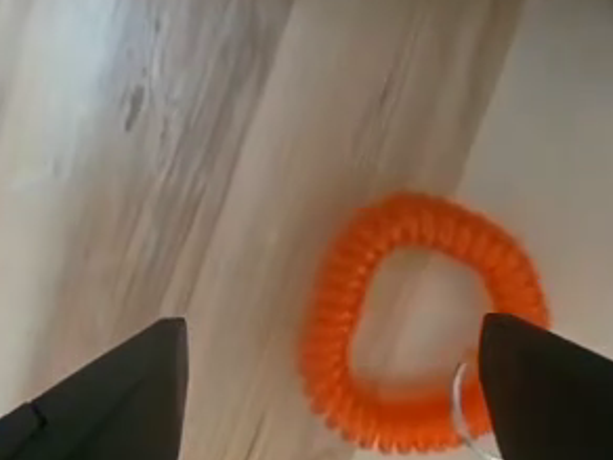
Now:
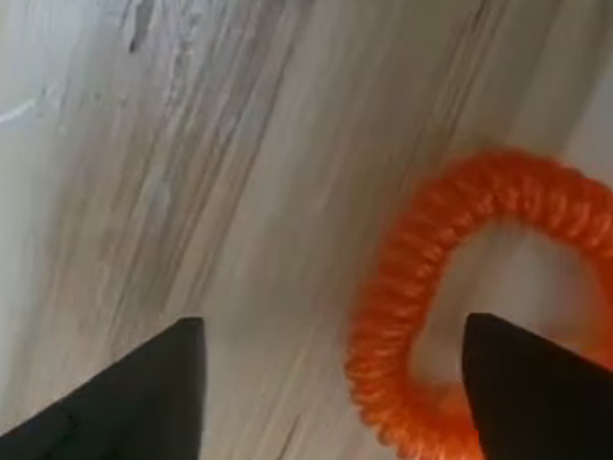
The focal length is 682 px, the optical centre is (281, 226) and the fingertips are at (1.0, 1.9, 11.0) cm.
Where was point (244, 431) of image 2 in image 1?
[219, 428]
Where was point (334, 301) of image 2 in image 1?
[288, 314]
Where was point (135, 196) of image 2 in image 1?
[129, 239]
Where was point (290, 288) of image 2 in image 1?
[253, 305]
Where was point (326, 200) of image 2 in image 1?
[277, 235]
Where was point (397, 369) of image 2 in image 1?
[340, 366]
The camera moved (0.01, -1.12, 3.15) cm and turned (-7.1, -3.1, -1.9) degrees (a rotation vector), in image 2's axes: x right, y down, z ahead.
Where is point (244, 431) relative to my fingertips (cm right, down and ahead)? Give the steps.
Same point in image 1: (219, 428)
Lens distortion: small
Corrected for the turn = (219, 428) rotated by (7.1, 3.1, 1.9) degrees = (252, 337)
Shift in y = 337 - 431 = -94 px
Pixels from centre = 337 - 226 = 111 px
Depth = (focal length * move down - pixels from centre * move ahead) / shift = (682 * (-1.12) - 111 * 3.15) / (-94) = (-763.84 - 349.65) / (-94) = -1113.49 / (-94) = 11.8 cm
Right of the camera = (x - centre x) * depth / focal length = (244 - 281) * 11.8 / 682 = -0.6 cm
Down from the camera = (y - centre y) * depth / focal length = (431 - 226) * 11.8 / 682 = 3.5 cm
Offset = (right, down, depth) - fingertips = (-0.6, 3.5, 11.8) - (1.0, 1.9, 11.0) = (-1.6, 1.6, 0.8) cm
Would the fingertips close on that exact spot? no
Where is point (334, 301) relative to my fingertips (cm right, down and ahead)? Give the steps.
Same point in image 1: (288, 314)
Lens distortion: small
Corrected for the turn = (288, 314) rotated by (7.1, 3.1, 1.9) degrees = (323, 230)
Shift in y = 230 - 301 = -71 px
Pixels from centre = 230 - 226 = 4 px
Depth = (focal length * move down - pixels from centre * move ahead) / shift = (682 * (-1.12) - 4 * 3.15) / (-71) = (-763.84 - 12.6) / (-71) = -776.44 / (-71) = 10.9 cm
Right of the camera = (x - centre x) * depth / focal length = (334 - 281) * 10.9 / 682 = 0.8 cm
Down from the camera = (y - centre y) * depth / focal length = (301 - 226) * 10.9 / 682 = 1.2 cm
Offset = (right, down, depth) - fingertips = (0.8, 1.2, 10.9) - (1.0, 1.9, 11.0) = (-0.2, -0.7, -0.1) cm
Would the fingertips close on that exact spot? yes
